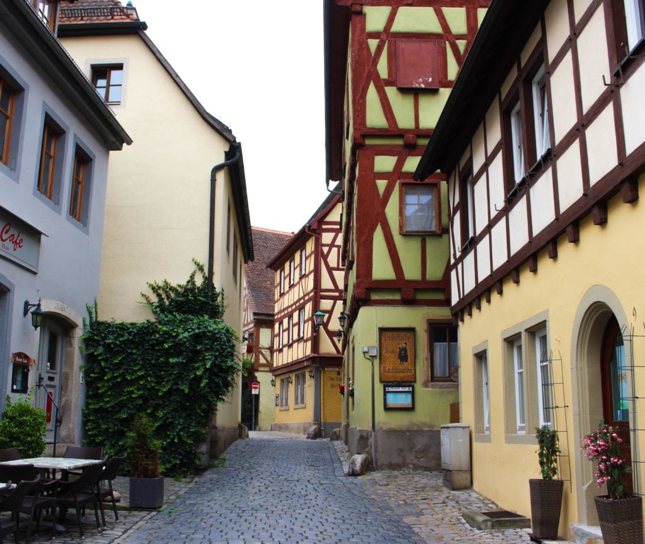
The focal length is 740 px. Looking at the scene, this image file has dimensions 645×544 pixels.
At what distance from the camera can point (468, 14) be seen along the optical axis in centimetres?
1661

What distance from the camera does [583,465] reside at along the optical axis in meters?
7.18

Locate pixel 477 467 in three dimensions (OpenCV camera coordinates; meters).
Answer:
(2.36, 2.97, 11.27)

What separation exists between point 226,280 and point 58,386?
18.5 feet

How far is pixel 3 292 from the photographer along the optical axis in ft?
31.8

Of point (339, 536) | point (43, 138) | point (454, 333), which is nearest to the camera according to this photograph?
point (339, 536)

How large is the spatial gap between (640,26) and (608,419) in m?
3.59

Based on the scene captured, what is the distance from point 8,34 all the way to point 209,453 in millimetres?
8697

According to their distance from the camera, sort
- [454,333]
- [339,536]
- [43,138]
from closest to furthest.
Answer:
[339,536] < [43,138] < [454,333]

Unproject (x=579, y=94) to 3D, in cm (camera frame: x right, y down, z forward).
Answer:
(248, -170, 714)

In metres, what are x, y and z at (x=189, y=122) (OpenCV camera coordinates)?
(-2.89, -3.24, 16.11)

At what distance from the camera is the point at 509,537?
8047mm

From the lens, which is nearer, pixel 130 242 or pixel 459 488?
pixel 459 488

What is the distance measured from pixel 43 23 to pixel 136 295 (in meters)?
6.16

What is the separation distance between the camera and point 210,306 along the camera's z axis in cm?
1489

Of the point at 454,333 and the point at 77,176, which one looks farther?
the point at 454,333

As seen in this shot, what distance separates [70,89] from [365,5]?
7463 millimetres

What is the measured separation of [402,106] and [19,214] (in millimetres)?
8759

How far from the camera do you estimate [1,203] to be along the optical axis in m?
9.42

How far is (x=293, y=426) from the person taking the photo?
32094 mm

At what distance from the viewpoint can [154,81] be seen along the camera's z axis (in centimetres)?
1620

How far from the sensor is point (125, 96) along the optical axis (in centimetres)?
1614

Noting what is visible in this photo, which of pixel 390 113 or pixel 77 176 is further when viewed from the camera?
pixel 390 113
